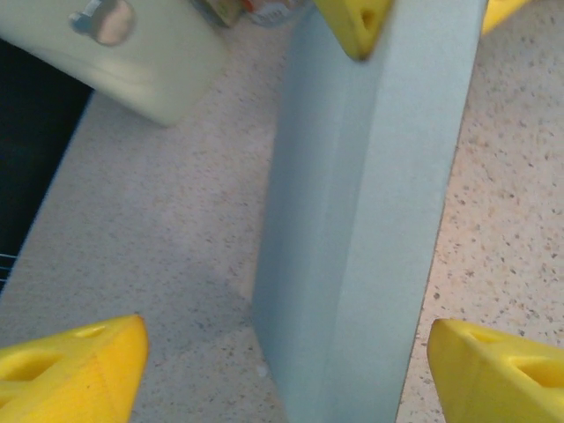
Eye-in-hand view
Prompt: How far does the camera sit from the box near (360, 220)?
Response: 10.9 cm

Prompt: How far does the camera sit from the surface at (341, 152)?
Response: 12.6 cm

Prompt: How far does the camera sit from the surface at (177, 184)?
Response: 35.8 cm

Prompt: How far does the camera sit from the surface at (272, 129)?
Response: 31.5 cm

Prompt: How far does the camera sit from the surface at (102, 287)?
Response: 37.4 cm

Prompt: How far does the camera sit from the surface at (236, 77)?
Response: 35.8 cm

